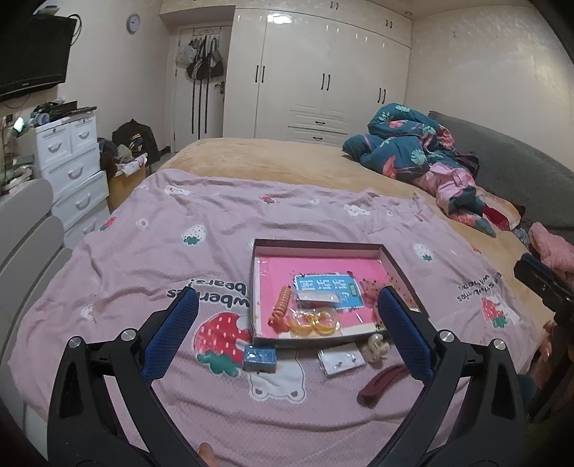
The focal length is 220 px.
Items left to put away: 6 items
how far between the point at (x=335, y=399) and the shallow pink-lined box located at (x=316, y=248)
Measure in inches. Round it. Leave out the unit.
Answer:
12
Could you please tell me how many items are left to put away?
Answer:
There are 6 items left to put away.
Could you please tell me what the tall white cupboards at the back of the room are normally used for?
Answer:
Storing clothes and household things
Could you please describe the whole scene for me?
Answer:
This is a bedroom with a bed covered by a pale, floral-patterned sheet, on which an open box of small items sits with a few more items lying in front of it. A bundle of colourful bedding is heaped on the far right of the bed, with tall white cupboards behind. Black gripper parts are visible at the lower left and right.
Determine whether the blue card located at (x=328, y=289) is located at a distance greater than 35 inches from the camera.
Answer:
No.
Can you tell how far the small blue packet located at (x=260, y=357) is from the camera? Measure in inches. Round it. Leave out the unit.
Answer:
10
what is distance between the blue card located at (x=328, y=289) and the point located at (x=375, y=347)
Measure in inches. Round it. Leave out the unit.
Answer:
6
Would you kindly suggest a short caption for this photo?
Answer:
Open box of small items on a bed
